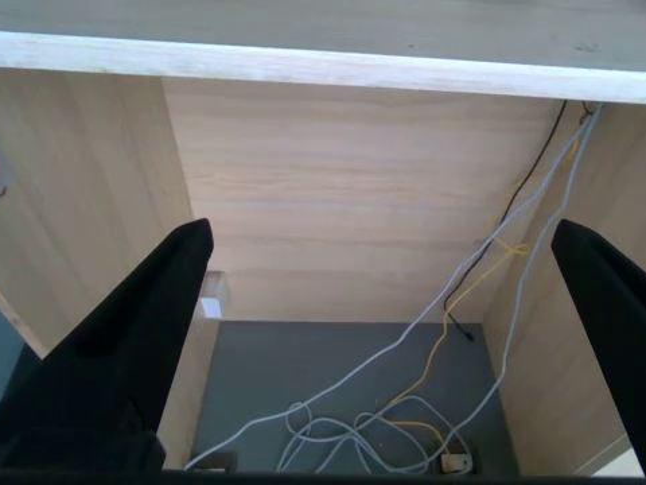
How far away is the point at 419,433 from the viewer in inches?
40.86

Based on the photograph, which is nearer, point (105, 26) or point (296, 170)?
point (105, 26)

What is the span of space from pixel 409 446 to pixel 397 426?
5.1 cm

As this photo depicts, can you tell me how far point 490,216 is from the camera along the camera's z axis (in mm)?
962

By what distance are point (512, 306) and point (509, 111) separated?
0.479 m

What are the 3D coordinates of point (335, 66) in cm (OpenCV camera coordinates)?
(0.7, -8.5, 22.3)

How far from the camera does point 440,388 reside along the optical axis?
110.3 centimetres

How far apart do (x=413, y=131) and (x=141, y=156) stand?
45.5 centimetres

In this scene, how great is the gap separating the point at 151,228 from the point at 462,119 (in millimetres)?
556

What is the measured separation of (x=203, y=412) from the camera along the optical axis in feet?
3.541

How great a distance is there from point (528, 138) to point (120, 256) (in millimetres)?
714

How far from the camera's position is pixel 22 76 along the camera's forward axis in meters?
0.422

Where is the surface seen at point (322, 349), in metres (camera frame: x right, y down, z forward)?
(0.005, 0.281, 1.173)

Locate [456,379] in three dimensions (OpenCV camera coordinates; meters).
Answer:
(0.344, 0.349, 1.118)

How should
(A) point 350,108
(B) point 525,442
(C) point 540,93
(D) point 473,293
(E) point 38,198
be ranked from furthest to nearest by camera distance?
(D) point 473,293, (B) point 525,442, (A) point 350,108, (E) point 38,198, (C) point 540,93

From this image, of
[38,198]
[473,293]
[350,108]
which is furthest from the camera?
[473,293]

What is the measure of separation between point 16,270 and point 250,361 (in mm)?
790

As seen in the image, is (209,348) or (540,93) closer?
(540,93)

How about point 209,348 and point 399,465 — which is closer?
point 399,465

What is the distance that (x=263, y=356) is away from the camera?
1165 millimetres

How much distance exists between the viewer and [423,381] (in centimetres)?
111.3

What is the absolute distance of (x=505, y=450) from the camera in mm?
1017

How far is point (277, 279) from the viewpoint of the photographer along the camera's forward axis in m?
1.103
